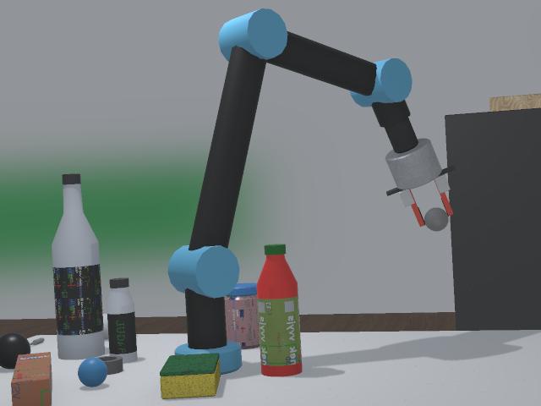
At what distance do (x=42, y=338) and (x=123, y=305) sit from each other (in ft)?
1.034

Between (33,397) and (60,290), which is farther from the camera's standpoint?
(60,290)

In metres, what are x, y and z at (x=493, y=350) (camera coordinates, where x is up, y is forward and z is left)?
(-0.219, 1.231, -0.331)

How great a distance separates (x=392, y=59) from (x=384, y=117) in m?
0.100

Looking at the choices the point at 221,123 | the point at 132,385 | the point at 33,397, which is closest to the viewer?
the point at 33,397

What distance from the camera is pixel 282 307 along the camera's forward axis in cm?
113.5

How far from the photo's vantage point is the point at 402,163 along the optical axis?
1.424 metres

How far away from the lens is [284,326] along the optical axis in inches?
44.69

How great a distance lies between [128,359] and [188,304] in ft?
0.571

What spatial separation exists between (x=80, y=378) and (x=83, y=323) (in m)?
0.227

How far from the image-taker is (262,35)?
1228mm

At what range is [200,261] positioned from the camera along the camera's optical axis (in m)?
1.158

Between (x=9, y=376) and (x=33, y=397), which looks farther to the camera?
(x=9, y=376)

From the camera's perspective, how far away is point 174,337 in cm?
149.9

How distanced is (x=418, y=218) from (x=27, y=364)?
2.374ft

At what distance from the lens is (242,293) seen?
1.346m

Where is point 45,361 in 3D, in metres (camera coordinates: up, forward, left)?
(-0.217, 1.133, 0.308)

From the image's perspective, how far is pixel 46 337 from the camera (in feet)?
5.182

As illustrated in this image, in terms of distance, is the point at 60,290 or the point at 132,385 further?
the point at 60,290

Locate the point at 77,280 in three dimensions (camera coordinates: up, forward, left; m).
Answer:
(-0.125, 1.340, 0.312)

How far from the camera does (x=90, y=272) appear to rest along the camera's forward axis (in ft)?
4.435

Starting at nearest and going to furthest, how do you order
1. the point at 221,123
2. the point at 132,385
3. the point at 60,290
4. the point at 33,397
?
the point at 33,397 → the point at 132,385 → the point at 221,123 → the point at 60,290

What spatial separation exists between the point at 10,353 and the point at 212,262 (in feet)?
1.186
